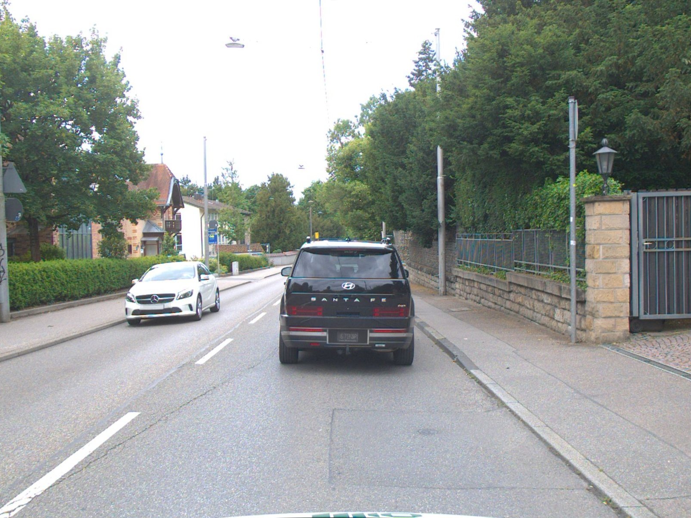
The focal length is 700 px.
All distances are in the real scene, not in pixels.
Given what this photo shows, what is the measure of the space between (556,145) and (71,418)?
9.78m

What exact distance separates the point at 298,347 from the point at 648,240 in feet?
17.9

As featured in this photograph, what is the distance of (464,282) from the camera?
21.1 metres

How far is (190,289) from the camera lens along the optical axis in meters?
17.2

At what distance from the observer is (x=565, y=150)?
13.1 metres

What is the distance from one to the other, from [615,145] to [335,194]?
4671 centimetres

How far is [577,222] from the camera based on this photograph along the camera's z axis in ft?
35.4

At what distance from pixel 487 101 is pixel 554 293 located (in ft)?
12.2

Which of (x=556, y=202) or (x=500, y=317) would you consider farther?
(x=500, y=317)

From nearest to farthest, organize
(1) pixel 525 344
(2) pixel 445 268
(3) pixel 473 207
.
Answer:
(1) pixel 525 344 < (3) pixel 473 207 < (2) pixel 445 268

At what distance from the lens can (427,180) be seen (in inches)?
928

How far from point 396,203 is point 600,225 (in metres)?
18.3

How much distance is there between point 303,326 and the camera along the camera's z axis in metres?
8.81

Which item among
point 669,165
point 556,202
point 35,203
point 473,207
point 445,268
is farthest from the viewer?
point 35,203

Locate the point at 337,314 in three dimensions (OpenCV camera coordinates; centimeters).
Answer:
(-10, 67, 878)

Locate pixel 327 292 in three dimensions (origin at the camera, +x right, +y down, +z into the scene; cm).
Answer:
(-23, 41, 878)

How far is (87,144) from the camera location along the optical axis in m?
26.5

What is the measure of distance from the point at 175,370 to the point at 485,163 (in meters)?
7.81

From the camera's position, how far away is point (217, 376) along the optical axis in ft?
28.7

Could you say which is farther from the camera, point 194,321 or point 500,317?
point 194,321

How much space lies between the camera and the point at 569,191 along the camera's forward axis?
1139cm

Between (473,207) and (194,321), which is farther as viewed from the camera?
(473,207)

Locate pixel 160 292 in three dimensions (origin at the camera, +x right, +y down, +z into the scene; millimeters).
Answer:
(-4488, 777, 16819)
